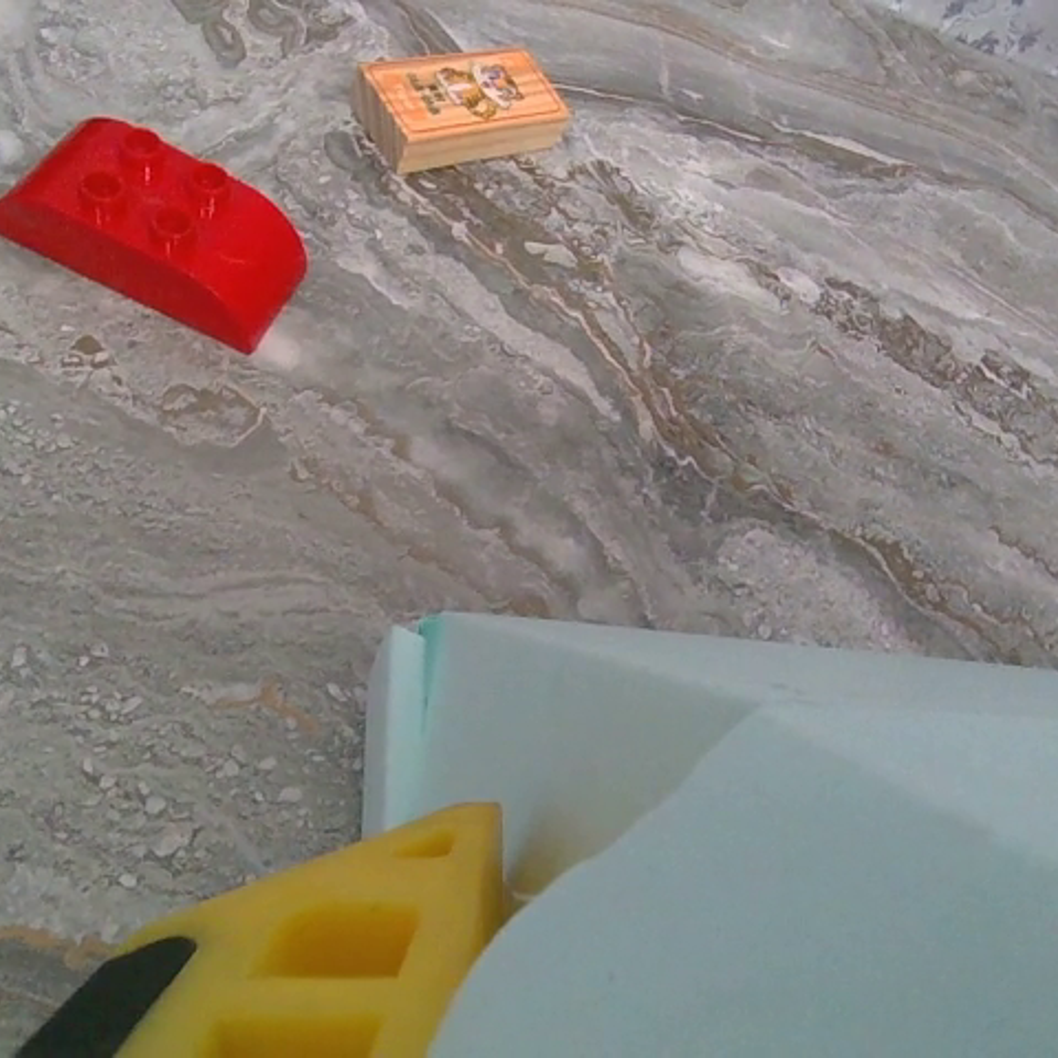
Q1. Does the small wooden block located at 463,109 have a width below 2 centimeters? Answer yes or no.
A1. no

Q2. the move from the small wooden block located at 463,109 to the red block located at 148,228 in camera left/right, up/down, forward/back?
A2. 6.4 centimeters to the left, then 5.6 centimeters down, then 6.1 centimeters back

